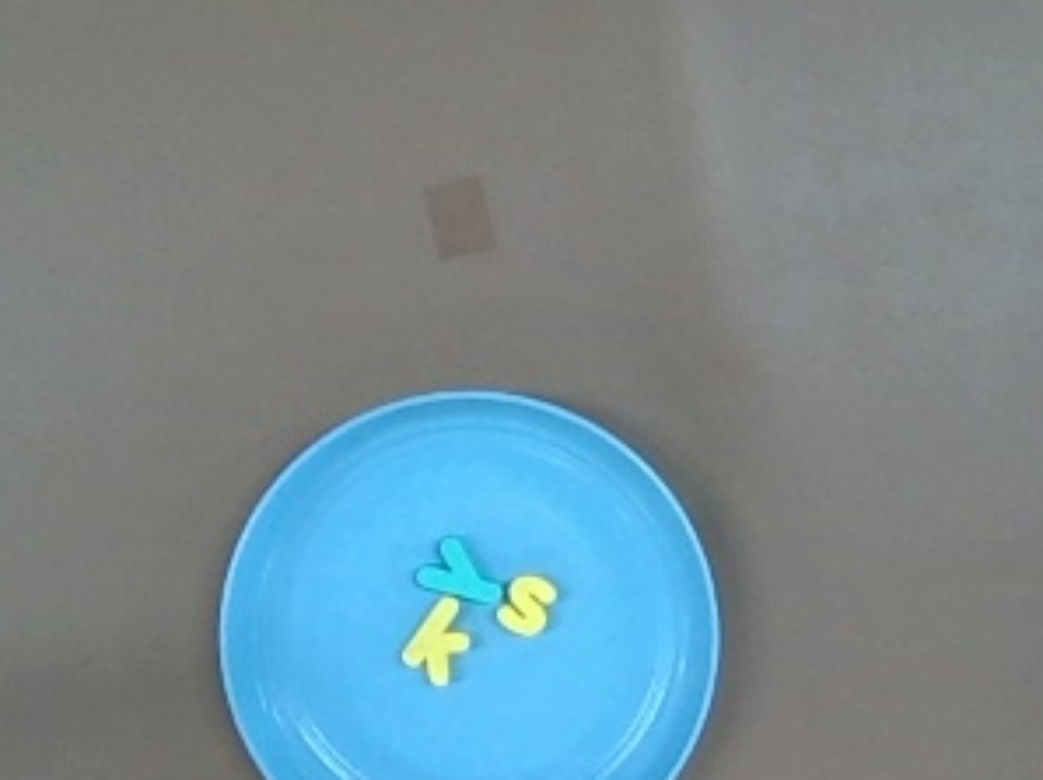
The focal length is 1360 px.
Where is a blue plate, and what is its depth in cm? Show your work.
Pixel: (509, 771)
Edges: (222, 638), (719, 638)
Size in the image = 719 - 222 = 497 px
Actual size ≈ 19.8 cm
Distance from the camera = focal length · actual size / size in the image = 1360 · 19.8 / 497 = 54.2 cm
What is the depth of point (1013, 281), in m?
0.55
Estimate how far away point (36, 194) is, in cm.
54.6
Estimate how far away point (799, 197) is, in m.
0.54
